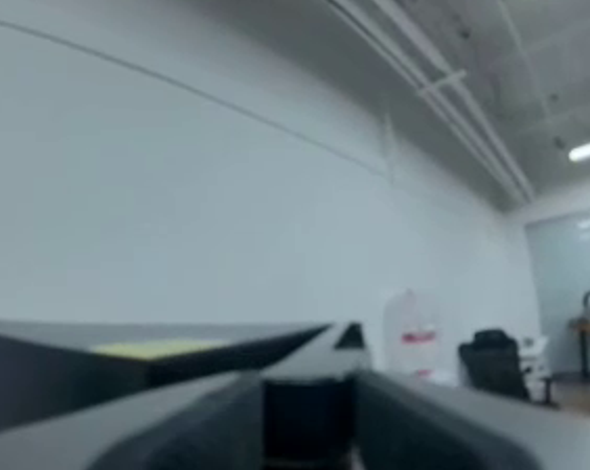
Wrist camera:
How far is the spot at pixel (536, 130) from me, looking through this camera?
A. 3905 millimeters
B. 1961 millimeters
A
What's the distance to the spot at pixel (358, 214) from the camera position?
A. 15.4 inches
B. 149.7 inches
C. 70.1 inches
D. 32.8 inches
C
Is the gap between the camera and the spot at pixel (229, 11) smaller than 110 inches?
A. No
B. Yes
B
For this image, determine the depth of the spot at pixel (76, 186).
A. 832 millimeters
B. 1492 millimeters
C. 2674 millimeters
A
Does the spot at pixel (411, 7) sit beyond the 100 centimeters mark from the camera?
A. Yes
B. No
A
